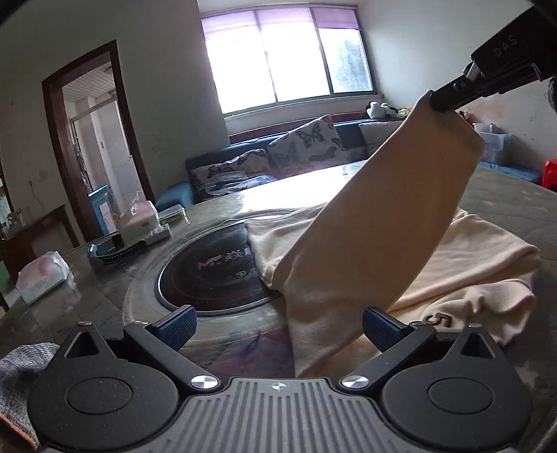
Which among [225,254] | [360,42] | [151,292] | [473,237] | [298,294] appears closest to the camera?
[298,294]

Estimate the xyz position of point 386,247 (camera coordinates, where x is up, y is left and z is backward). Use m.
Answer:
(-0.002, -0.072, -0.167)

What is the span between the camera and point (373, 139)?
207.0 cm

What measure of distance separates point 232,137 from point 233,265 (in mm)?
2146

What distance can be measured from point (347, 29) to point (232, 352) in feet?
12.02

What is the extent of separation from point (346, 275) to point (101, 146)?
15.518 ft

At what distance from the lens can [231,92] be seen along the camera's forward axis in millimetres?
2475

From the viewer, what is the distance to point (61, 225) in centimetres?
179.8

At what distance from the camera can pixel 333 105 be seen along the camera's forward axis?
2.67 metres

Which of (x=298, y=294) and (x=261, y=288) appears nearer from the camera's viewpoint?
(x=298, y=294)

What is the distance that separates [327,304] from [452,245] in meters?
0.16

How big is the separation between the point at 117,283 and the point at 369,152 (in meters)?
2.23

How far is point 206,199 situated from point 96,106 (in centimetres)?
325.0

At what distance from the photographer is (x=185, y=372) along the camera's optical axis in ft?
0.21

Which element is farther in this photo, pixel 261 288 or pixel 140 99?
pixel 140 99

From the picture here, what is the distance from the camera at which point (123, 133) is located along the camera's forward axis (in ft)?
11.19

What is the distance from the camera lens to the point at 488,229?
225mm

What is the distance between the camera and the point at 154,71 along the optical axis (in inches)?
62.85

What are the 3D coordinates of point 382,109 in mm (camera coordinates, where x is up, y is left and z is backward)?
(1320, -987, -2135)

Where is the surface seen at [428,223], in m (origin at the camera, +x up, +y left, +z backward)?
(0.015, -0.101, -0.158)

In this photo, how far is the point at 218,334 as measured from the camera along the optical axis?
0.21m

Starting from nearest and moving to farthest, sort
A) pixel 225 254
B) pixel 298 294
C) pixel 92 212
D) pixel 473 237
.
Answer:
pixel 298 294 → pixel 473 237 → pixel 225 254 → pixel 92 212
